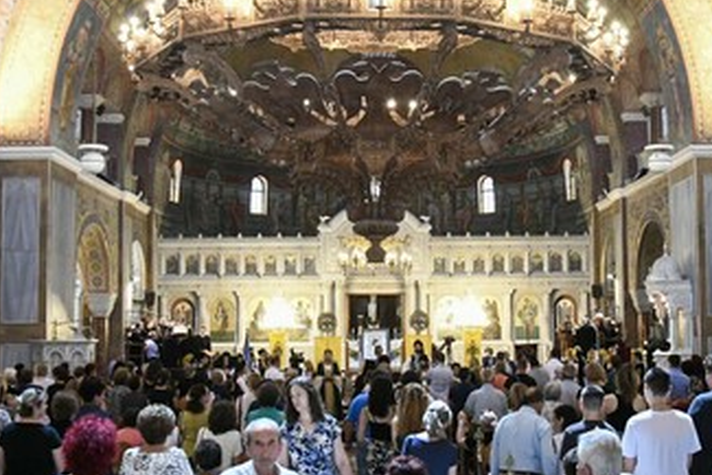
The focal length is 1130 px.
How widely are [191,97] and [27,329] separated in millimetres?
9239

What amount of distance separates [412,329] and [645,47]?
40.8 ft

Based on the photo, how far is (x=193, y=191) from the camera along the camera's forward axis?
38.3m

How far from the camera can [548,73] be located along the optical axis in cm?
1331

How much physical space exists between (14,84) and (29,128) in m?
0.84

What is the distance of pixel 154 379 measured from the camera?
42.8 ft

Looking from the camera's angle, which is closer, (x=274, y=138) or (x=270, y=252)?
(x=274, y=138)

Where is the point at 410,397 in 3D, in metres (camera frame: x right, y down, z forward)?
(0.39, 1.13, 7.93)

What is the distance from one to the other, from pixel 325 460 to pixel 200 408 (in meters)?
3.20

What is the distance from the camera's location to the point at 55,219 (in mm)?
22304

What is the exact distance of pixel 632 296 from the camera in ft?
93.4

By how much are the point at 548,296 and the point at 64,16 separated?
18.9 m

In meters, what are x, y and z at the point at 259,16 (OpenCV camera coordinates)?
(-1.09, -2.51, 13.00)

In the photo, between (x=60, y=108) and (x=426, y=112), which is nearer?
(x=426, y=112)

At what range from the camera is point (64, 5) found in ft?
69.3

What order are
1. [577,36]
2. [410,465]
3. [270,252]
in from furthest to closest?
[270,252], [577,36], [410,465]

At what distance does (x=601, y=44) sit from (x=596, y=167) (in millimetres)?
19096

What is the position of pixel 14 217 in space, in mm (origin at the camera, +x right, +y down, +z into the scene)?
(-6390, -363, 21634)

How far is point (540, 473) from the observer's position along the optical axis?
8420 mm

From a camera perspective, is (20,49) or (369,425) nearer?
(369,425)

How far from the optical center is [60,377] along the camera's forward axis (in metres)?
12.4

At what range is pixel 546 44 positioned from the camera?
515 inches

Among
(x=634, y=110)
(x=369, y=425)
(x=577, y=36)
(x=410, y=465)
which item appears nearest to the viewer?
(x=410, y=465)
